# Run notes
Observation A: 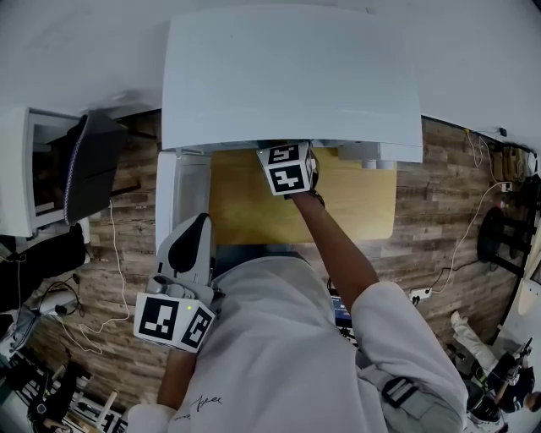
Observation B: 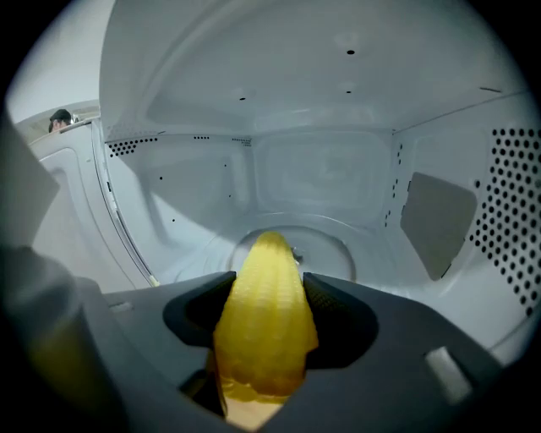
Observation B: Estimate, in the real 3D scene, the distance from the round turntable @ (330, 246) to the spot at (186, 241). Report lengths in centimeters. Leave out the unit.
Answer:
22.8
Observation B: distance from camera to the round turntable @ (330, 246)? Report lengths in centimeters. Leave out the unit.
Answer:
17.9
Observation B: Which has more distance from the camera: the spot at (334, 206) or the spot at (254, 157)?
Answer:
spot at (254, 157)
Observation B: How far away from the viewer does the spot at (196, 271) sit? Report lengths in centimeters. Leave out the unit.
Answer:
15.2
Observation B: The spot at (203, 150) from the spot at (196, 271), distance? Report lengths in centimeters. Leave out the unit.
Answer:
19.0
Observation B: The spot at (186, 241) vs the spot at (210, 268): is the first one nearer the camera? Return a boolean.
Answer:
false
